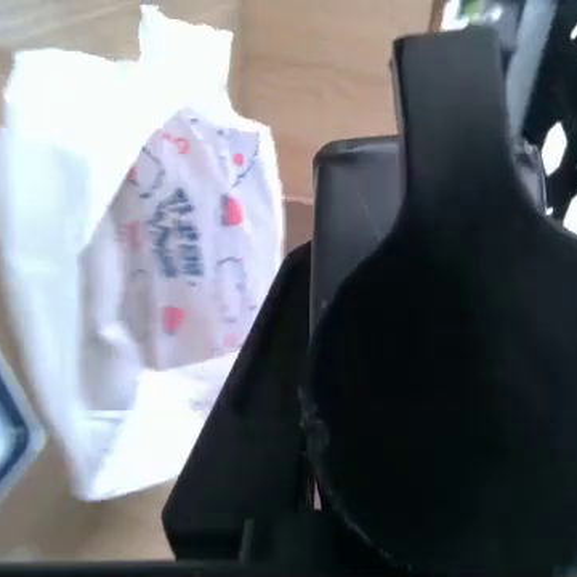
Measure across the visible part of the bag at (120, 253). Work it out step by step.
Actual span ~ 20.8 cm
Opposite edges: (4, 287), (281, 208)
Span in the image = sqrt((281 - 4)**2 + (287 - 208)**2) = 288 px
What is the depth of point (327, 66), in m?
0.718
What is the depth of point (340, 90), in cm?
73.5
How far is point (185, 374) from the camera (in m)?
0.479
